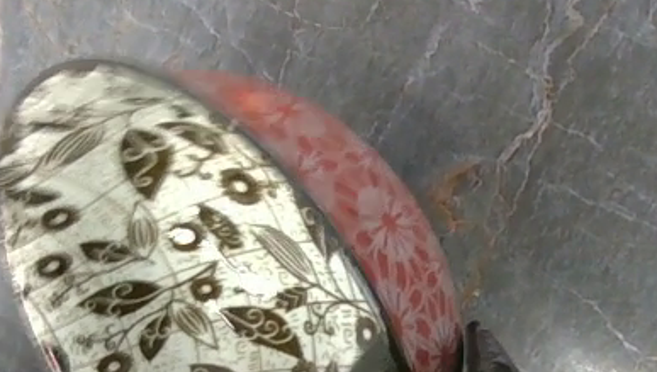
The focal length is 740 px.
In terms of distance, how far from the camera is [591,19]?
0.154 metres

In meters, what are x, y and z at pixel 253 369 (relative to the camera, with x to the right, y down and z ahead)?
(-0.018, 0.046, 0.184)

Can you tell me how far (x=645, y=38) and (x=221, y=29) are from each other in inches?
4.53

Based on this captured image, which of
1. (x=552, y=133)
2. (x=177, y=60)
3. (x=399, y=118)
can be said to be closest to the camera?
(x=552, y=133)

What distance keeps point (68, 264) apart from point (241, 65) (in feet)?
0.228

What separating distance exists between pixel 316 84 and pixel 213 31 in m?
0.037

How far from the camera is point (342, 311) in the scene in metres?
0.170

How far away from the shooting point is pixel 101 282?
187 mm

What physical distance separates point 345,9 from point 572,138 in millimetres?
67

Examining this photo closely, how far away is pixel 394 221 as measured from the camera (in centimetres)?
12.2

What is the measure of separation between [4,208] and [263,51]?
7.4cm

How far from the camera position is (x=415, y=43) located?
179 mm

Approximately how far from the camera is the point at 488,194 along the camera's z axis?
173 mm

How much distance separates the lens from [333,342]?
17.3 cm

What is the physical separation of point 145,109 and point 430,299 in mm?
76

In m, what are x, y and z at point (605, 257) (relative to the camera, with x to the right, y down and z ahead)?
(0.062, 0.016, 0.158)

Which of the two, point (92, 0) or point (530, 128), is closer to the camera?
point (530, 128)

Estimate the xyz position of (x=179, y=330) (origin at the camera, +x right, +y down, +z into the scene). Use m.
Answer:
(-0.037, 0.037, 0.189)

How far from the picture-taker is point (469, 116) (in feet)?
0.568

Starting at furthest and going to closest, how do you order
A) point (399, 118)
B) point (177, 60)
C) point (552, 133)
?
point (177, 60) → point (399, 118) → point (552, 133)

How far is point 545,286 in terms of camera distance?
16.7cm

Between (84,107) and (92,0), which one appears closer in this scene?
(84,107)
